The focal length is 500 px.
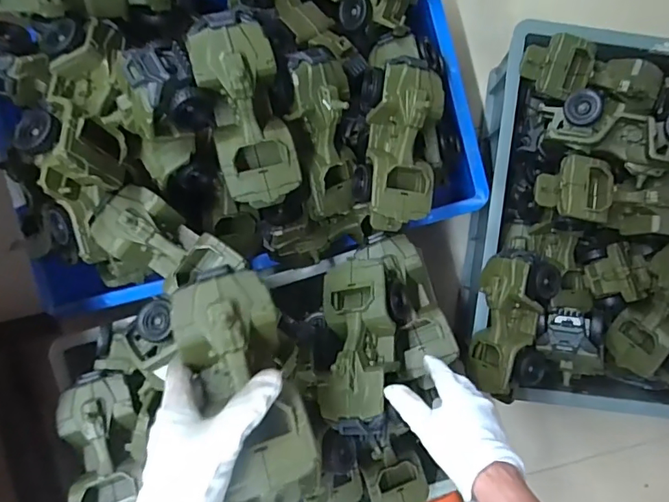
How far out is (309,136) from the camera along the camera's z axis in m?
0.583

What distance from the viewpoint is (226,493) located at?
0.349 m

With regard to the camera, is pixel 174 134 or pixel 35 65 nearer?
pixel 174 134

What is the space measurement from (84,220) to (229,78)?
0.250 metres

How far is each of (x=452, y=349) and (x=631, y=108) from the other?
0.409m

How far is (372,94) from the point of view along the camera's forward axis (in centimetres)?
57.0

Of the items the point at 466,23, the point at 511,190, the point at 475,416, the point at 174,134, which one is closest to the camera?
the point at 475,416

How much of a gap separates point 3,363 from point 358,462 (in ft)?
1.730

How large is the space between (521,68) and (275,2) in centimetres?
33.2

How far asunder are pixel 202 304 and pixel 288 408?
0.361 ft

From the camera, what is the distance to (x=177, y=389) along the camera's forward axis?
396 millimetres

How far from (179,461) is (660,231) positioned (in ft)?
1.890

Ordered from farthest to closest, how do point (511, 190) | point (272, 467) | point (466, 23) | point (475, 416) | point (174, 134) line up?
point (466, 23), point (511, 190), point (174, 134), point (475, 416), point (272, 467)

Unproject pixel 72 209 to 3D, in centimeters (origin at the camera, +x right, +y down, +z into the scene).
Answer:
(-29.2, -4.7, 58.4)

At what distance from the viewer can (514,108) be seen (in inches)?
26.08

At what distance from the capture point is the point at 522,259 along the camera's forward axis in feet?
1.979

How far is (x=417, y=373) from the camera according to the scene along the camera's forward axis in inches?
22.24

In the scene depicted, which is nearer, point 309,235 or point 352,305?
point 352,305

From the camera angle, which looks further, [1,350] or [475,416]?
[1,350]

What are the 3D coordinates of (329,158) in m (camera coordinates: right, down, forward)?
(-0.005, -0.108, 0.585)

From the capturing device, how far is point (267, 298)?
0.420 m

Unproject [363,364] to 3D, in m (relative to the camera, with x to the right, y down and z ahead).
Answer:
(0.031, 0.118, 0.518)

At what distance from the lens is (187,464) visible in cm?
33.6
